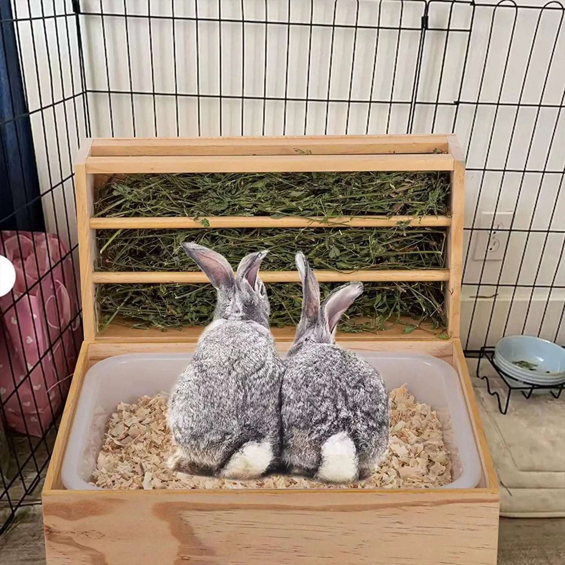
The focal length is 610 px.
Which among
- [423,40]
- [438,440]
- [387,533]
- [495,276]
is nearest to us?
[387,533]

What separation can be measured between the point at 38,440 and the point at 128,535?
79 centimetres

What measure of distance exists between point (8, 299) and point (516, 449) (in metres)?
1.33

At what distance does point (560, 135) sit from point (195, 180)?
1.08 m

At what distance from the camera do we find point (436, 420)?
115cm

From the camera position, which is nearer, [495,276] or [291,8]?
[291,8]

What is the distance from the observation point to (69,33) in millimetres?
1584

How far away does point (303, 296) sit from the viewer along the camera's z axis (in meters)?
1.12

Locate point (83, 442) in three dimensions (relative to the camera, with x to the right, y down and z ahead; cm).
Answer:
(-33, 27, 102)

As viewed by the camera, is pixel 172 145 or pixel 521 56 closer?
pixel 172 145

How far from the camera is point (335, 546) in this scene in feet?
3.05

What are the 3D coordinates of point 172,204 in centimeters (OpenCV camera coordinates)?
(-22, -16, 121)

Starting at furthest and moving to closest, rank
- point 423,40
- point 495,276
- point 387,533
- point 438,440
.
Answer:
1. point 495,276
2. point 423,40
3. point 438,440
4. point 387,533

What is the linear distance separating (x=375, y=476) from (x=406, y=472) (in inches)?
2.3

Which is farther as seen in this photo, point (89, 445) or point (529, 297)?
point (529, 297)

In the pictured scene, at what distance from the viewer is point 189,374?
3.45 feet

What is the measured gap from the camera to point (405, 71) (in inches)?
64.2

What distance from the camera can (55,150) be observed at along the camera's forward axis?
5.52 feet

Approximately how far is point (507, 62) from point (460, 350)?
0.87 metres

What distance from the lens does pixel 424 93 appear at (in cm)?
165

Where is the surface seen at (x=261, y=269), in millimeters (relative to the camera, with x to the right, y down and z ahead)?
(-42, -25, 1212)

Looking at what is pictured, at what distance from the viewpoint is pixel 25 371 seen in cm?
148

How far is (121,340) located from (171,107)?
74 centimetres
